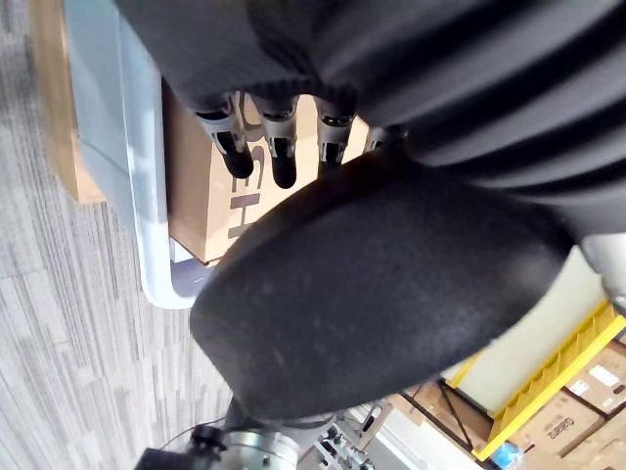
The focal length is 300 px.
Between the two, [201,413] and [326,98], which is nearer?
[326,98]

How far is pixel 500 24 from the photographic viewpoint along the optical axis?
45 millimetres

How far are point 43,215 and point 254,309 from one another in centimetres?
78.7

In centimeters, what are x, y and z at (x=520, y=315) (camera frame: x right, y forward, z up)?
(6.2, 9.6, -2.0)

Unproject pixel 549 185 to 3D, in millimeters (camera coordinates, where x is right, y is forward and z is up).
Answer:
(50, 68, 14)

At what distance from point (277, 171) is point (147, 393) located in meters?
1.343

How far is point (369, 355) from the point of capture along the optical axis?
103mm

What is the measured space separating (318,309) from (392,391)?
0.036 meters

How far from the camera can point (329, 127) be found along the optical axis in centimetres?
14.3

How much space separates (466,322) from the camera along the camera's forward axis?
0.095 m

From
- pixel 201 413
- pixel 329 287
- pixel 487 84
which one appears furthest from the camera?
pixel 201 413

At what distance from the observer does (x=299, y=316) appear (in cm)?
10.9

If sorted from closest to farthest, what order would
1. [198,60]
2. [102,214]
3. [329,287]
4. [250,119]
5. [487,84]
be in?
[487,84], [198,60], [329,287], [250,119], [102,214]

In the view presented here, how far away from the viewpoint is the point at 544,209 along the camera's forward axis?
0.082 meters

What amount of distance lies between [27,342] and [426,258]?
1041mm

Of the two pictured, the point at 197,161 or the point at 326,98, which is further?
the point at 197,161

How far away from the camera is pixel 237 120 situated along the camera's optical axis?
13.0cm

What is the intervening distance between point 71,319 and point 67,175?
1.441 feet

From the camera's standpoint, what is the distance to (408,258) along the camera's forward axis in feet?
0.318

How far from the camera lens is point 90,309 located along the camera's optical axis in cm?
84.2

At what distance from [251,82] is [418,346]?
92 mm

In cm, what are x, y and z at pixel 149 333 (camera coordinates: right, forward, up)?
(-58.1, 103.8, -27.9)

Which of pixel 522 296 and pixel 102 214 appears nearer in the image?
pixel 522 296
